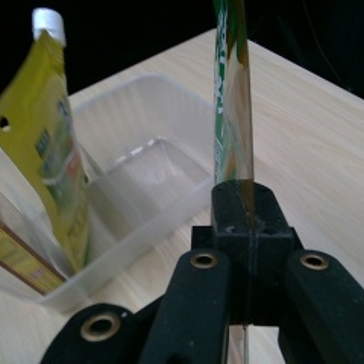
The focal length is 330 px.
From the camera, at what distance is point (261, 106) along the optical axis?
17.64 inches

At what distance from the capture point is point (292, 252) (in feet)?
0.245

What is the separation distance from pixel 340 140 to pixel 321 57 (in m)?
1.122

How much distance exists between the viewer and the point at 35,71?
200 millimetres

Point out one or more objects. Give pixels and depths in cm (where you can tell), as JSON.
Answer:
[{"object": "yellow pouch", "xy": [44, 129], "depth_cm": 20.4}, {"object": "clear container", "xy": [143, 175]}, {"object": "bag", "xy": [232, 97]}]

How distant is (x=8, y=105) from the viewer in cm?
17.3

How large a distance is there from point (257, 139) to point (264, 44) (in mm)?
1183

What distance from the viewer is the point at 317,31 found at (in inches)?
50.67

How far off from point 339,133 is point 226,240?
14.75 inches

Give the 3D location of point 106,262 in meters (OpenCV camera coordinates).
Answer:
(-0.064, 0.070, 0.288)

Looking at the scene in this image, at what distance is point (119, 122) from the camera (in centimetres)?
38.7

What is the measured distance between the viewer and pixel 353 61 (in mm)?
1248

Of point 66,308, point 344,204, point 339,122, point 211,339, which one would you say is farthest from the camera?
point 339,122

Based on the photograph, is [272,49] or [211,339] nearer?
[211,339]

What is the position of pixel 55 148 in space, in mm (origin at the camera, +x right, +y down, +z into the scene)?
(-82, -22, 221)

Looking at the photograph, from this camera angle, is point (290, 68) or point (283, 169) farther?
point (290, 68)

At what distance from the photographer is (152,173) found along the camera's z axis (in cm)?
39.8

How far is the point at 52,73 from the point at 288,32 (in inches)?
52.78
